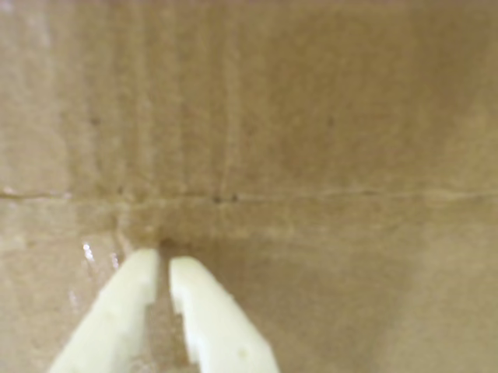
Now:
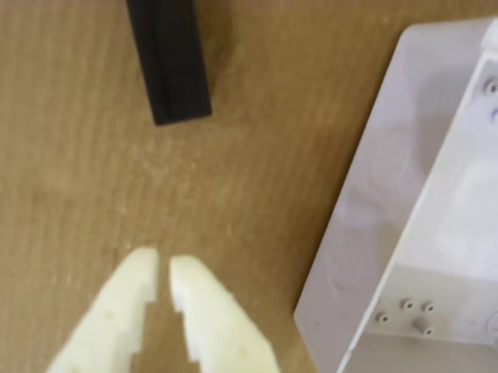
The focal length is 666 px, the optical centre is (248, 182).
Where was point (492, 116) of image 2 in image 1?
out of view
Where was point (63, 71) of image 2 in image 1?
out of view
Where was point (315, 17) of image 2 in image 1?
out of view
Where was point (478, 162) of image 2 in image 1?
out of view
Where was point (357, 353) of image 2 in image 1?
out of view
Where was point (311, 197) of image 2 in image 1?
out of view
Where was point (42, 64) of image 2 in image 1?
out of view
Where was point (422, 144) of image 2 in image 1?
out of view
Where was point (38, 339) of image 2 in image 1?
out of view
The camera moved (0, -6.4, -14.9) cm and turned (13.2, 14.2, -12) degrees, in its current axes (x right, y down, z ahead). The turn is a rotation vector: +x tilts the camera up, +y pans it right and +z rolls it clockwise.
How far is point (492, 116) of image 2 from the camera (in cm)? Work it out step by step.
Same point in image 1: out of view, so can't triangulate
Depth: about 22.2 cm
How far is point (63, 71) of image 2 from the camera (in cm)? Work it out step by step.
Same point in image 1: out of view, so can't triangulate
Depth: about 17.8 cm
